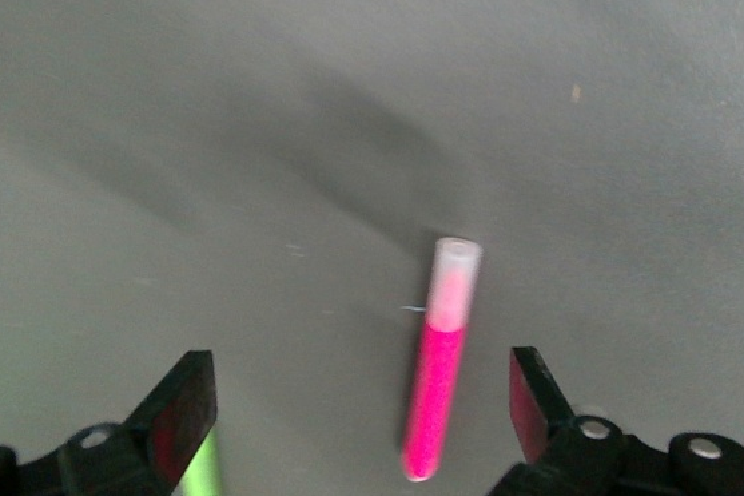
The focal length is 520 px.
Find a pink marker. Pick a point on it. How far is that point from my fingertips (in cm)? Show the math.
Where the fingertips would meet: at (364, 383), depth ~ 16.4 cm
Pink marker: at (456, 256), depth ~ 19.1 cm
Forward = object depth - fingertip depth = 19.1 - 16.4 = 2.7 cm
Right of the fingertips ~ 3.2 cm
Down from the fingertips ~ -3.7 cm
Total distance = sqrt(forward**2 + right**2 + down**2) = sqrt(2.7**2 + 3.2**2 + (-3.7)**2) = 5.6 cm
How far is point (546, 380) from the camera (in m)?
0.128
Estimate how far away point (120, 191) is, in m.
0.217
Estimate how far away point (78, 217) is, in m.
0.227
